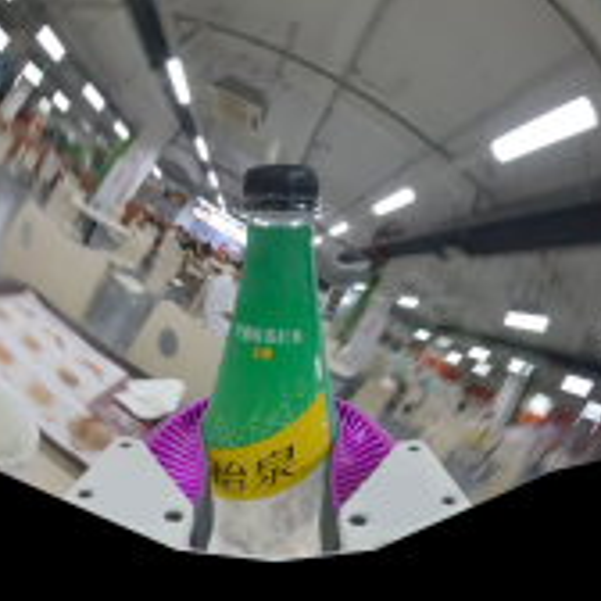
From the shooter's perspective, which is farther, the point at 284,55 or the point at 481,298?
the point at 481,298

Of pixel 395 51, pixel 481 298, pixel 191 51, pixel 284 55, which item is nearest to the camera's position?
pixel 395 51

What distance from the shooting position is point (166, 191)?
22.285ft

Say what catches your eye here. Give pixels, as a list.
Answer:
- green plastic bottle (273,327)

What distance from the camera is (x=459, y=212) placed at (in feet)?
14.220

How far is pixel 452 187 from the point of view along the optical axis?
12.835 feet

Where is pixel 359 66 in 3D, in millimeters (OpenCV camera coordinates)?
(708, -2534, 2663)

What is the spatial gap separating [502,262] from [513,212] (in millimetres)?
2144

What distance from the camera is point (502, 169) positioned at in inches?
117.14

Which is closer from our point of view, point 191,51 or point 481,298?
point 191,51

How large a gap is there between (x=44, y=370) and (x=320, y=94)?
4253 mm

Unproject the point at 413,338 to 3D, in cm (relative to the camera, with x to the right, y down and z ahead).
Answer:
(283.1, 96.7, 746.6)

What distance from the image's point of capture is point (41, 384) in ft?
0.935

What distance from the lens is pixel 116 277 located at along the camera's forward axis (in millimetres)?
2293

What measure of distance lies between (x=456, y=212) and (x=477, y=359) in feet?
14.841

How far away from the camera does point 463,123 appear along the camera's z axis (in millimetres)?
2634

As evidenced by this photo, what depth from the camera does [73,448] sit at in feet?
0.794

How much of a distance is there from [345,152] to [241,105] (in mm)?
1785
